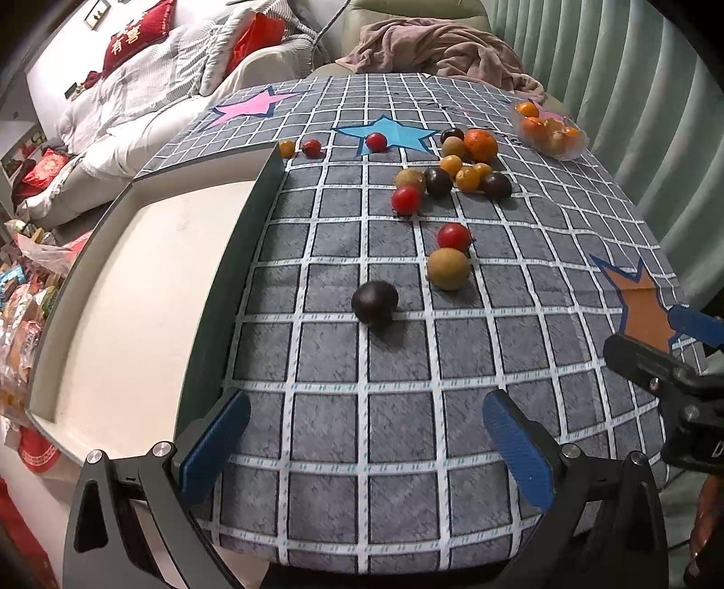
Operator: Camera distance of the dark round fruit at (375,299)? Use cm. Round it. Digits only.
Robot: 15
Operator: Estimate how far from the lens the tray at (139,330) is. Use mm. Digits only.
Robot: 156
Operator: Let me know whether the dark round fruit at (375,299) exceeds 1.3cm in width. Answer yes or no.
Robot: yes
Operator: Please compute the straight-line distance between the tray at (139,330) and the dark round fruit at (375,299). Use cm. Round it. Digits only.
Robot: 17
